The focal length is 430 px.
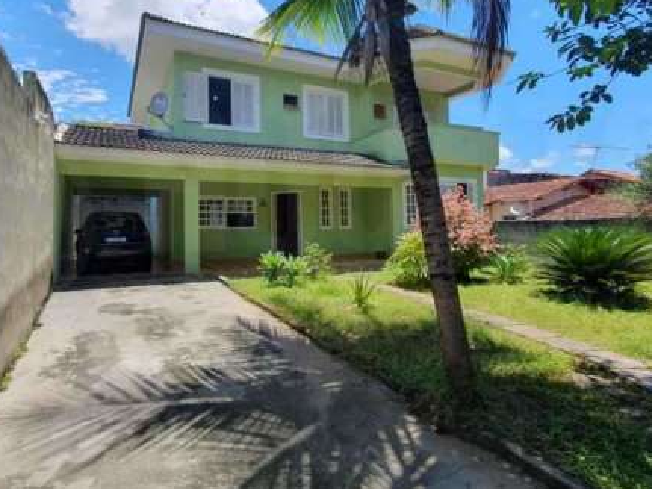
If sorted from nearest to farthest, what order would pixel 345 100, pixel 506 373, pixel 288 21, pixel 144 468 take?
pixel 144 468, pixel 506 373, pixel 288 21, pixel 345 100

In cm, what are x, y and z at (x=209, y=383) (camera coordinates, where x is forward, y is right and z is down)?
(447, -121, 141)

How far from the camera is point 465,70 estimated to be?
50.4 feet

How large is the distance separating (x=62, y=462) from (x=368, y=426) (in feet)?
7.59

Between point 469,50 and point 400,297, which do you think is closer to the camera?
point 400,297

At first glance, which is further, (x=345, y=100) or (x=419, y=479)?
(x=345, y=100)

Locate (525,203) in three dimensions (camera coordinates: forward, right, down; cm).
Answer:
(3213, 1432, -313)

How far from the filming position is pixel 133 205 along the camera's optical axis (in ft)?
75.4

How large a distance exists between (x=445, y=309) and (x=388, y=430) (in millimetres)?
1129

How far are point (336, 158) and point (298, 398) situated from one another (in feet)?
34.3

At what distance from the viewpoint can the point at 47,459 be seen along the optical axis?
10.1ft

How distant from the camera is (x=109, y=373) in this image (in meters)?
4.66

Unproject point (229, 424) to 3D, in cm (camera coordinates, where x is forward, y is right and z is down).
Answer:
(369, -83, 149)

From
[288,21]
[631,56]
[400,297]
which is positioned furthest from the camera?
[400,297]

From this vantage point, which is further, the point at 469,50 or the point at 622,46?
the point at 469,50

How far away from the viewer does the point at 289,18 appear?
19.2 ft

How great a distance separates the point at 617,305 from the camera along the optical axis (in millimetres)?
7931

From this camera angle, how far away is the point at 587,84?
12.5 ft

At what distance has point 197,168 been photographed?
1088 centimetres

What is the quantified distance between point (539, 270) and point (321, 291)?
444 centimetres

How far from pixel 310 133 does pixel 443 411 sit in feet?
40.4

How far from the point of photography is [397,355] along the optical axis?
17.2 feet

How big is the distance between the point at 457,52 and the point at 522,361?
12.0 m
